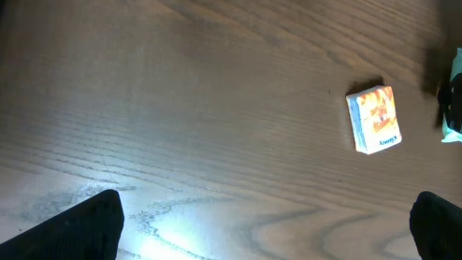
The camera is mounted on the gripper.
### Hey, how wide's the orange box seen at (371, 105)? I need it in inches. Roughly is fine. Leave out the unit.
2

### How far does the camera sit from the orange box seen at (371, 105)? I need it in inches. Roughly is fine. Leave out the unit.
14

